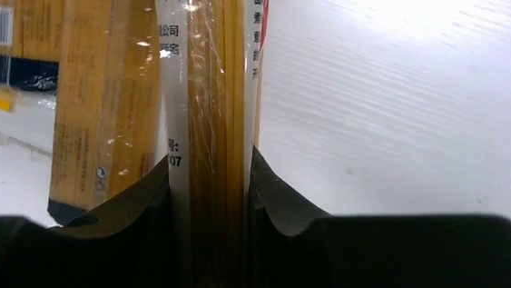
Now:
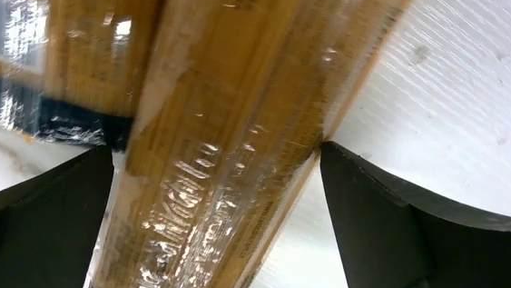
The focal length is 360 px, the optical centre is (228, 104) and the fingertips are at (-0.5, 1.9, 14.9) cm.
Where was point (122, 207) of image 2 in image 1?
[59, 114]
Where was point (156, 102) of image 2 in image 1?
[67, 39]
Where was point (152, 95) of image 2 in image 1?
[65, 37]
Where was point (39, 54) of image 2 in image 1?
[9, 34]
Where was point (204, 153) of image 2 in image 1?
[92, 57]
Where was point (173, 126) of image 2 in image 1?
[76, 48]
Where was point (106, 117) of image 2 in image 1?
[46, 63]
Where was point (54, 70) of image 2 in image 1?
[17, 40]
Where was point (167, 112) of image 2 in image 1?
[72, 42]
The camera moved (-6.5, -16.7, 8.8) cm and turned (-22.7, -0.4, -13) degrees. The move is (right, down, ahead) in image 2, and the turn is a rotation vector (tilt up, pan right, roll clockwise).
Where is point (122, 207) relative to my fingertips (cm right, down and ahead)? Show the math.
Match in image 1: (59, 114)
Lens distortion: small
With the camera's turn undone = (59, 114) rotated by (22.7, 0.4, 13) degrees = (66, -77)
Parallax in y = -77 − 207 = -284 px
Pixels from centre = -77 − 104 = -181 px
Depth = (focal length × move down − pixels from centre × move ahead) / parallax = (360 × (-16.7) − (-181) × 8.8) / (-284) = (-6012 − (-1592.8)) / (-284) = -4419.2 / (-284) = 15.6 cm
Right of the camera = (x − centre x) × depth / focal length = (122 − 228) × 15.6 / 360 = -4.6 cm
Down from the camera = (y − centre y) × depth / focal length = (207 − 104) × 15.6 / 360 = 4.5 cm
From the fingertips = (right, down, depth) − fingertips = (-4.6, 4.5, 15.6) − (-0.5, 1.9, 14.9) = (-4.1, 2.6, 0.7) cm
Between the fingers? no
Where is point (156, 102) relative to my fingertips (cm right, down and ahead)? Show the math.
Match in image 1: (67, 39)
Lens distortion: small
With the camera's turn undone = (67, 39) rotated by (22.7, 0.4, 13) degrees = (79, -172)
Parallax in y = -172 − 102 = -274 px
Pixels from centre = -172 − 104 = -276 px
Depth = (focal length × move down − pixels from centre × move ahead) / parallax = (360 × (-16.7) − (-276) × 8.8) / (-274) = (-6012 − (-2428.8)) / (-274) = -3583.2 / (-274) = 13.1 cm
Right of the camera = (x − centre x) × depth / focal length = (156 − 228) × 13.1 / 360 = -2.6 cm
Down from the camera = (y − centre y) × depth / focal length = (102 − 104) × 13.1 / 360 = -0.1 cm
From the fingertips = (right, down, depth) − fingertips = (-2.6, -0.1, 13.1) − (-0.5, 1.9, 14.9) = (-2.1, -2.0, -1.8) cm
Between the fingers? no
